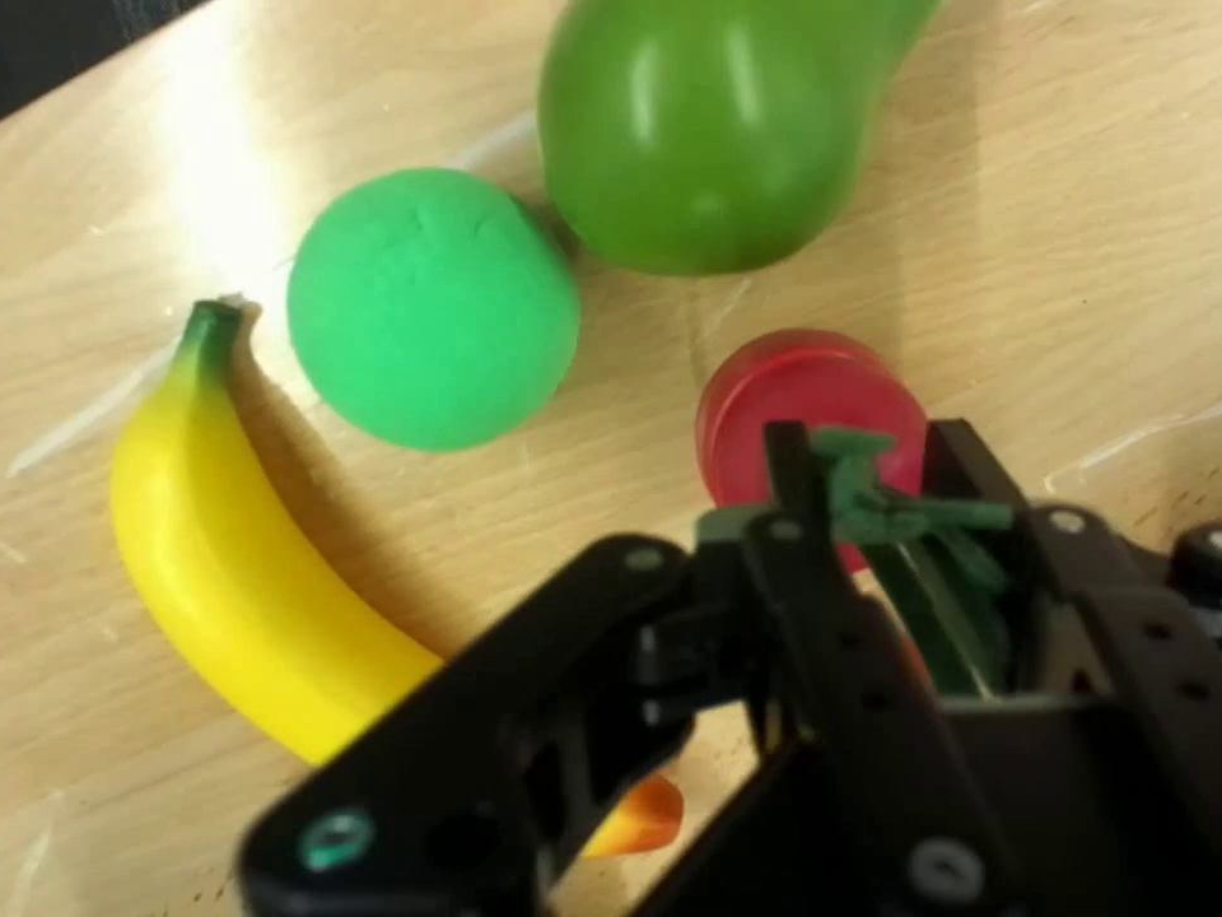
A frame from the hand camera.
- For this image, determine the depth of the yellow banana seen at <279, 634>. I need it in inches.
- Roughly 9.2 in from the viewpoint.
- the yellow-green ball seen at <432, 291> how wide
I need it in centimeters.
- About 5.7 cm.
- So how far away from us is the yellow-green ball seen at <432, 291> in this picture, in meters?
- Estimated at 0.186 m.
